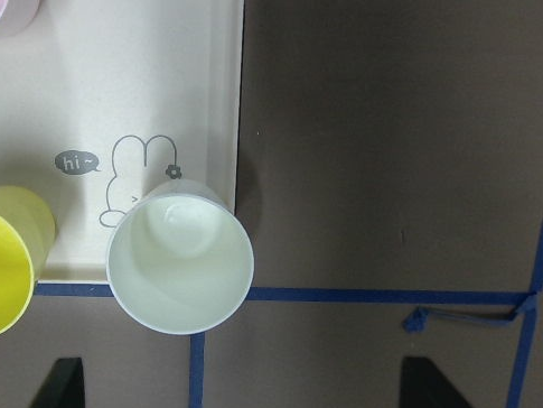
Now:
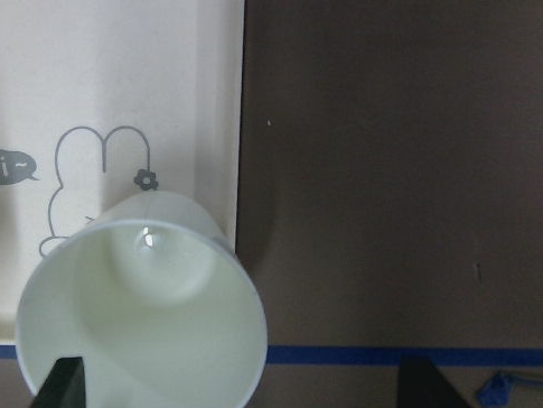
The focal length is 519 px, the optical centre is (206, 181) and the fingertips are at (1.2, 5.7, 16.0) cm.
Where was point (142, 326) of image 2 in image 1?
[171, 269]
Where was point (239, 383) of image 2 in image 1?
[234, 296]
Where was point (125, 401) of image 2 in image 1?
[163, 307]
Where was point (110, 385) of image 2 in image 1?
[153, 299]
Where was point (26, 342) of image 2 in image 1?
[111, 268]
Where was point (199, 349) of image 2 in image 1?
[210, 280]
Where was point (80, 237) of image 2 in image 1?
[135, 208]
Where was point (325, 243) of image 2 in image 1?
[297, 218]
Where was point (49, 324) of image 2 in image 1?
[120, 261]
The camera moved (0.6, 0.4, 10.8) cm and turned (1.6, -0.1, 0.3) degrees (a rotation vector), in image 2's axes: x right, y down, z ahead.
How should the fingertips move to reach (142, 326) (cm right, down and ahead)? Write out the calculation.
Same point in image 1: (171, 269)
Lens distortion: small
Without the rotation = (171, 269) rotated by (-1.6, 0.1, -0.3) degrees = (172, 284)
Disparity in y = 284 - 326 = -42 px
Pixels from centre = 284 - 181 = 103 px
Depth = (focal length * move down - pixels from centre * move ahead) / disparity = (519 * 0.4 - 103 * 10.8) / (-42) = (207.6 - 1112.4) / (-42) = -904.8 / (-42) = 21.5 cm
Right of the camera = (x - centre x) * depth / focal length = (142 - 206) * 21.5 / 519 = -2.7 cm
Down from the camera = (y - centre y) * depth / focal length = (326 - 181) * 21.5 / 519 = 6.0 cm
Offset = (right, down, depth) - fingertips = (-2.7, 6.0, 21.5) - (1.2, 5.7, 16.0) = (-3.9, 0.3, 5.5) cm
Would the fingertips close on that exact spot? no
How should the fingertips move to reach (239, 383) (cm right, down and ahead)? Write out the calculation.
Same point in image 1: (234, 296)
Lens distortion: small
Without the rotation = (234, 296) rotated by (-1.6, 0.1, -0.3) degrees = (236, 311)
Disparity in y = 311 - 383 = -72 px
Pixels from centre = 311 - 181 = 130 px
Depth = (focal length * move down - pixels from centre * move ahead) / disparity = (519 * 0.4 - 130 * 10.8) / (-72) = (207.6 - 1404) / (-72) = -1196.4 / (-72) = 16.6 cm
Right of the camera = (x - centre x) * depth / focal length = (239 - 206) * 16.6 / 519 = 1.1 cm
Down from the camera = (y - centre y) * depth / focal length = (383 - 181) * 16.6 / 519 = 6.5 cm
Offset = (right, down, depth) - fingertips = (1.1, 6.5, 16.6) - (1.2, 5.7, 16.0) = (-0.1, 0.8, 0.6) cm
Would the fingertips close on that exact spot? yes
